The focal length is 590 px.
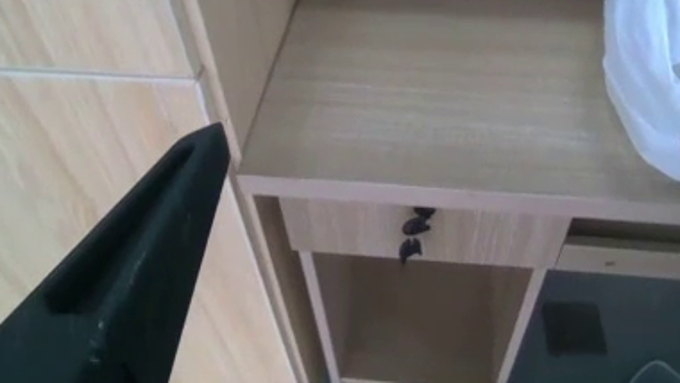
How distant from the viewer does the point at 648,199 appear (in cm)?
48.1

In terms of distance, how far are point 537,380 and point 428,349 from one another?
23.0 cm

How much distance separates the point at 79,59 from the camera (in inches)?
17.39

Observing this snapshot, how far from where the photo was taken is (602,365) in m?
1.037

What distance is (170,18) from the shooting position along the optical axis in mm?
401

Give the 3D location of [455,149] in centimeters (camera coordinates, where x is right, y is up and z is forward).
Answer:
(10.5, 3.8, 52.6)

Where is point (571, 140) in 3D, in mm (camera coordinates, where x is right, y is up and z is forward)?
(214, 47, 523)

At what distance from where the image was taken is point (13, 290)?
0.745m

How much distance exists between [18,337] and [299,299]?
69.0 cm

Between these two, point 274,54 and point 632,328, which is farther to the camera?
point 632,328

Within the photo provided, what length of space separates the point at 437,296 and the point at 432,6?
0.538 meters

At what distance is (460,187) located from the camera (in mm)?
501

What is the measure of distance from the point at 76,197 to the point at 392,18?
364 millimetres

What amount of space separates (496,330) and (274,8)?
0.607 metres

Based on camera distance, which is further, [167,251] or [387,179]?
[387,179]

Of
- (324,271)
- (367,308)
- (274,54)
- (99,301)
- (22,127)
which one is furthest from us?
(367,308)

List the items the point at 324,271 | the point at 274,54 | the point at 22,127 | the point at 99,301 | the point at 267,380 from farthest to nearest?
the point at 267,380
the point at 324,271
the point at 274,54
the point at 22,127
the point at 99,301

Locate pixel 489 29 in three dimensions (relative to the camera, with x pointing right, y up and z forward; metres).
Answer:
(0.162, 0.175, 0.619)

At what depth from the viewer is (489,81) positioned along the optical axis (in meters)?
0.573

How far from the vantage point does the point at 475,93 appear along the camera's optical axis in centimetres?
56.4

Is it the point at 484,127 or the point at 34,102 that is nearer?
the point at 34,102

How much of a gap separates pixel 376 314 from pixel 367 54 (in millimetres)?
529

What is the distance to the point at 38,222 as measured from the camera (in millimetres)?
617
